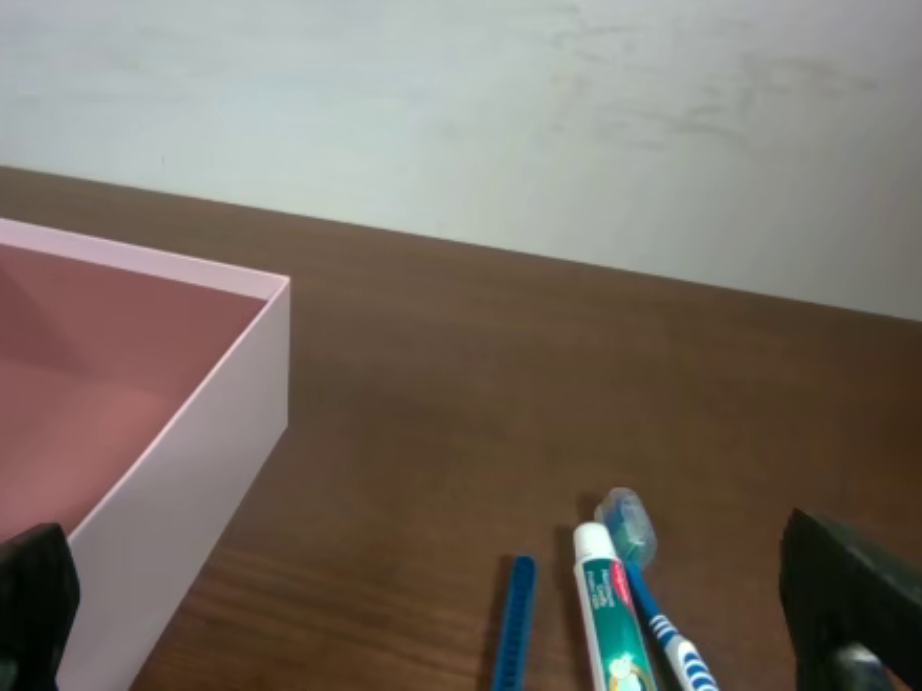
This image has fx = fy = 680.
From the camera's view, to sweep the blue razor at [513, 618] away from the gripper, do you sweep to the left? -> No
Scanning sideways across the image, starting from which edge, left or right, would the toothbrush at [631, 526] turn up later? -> Left
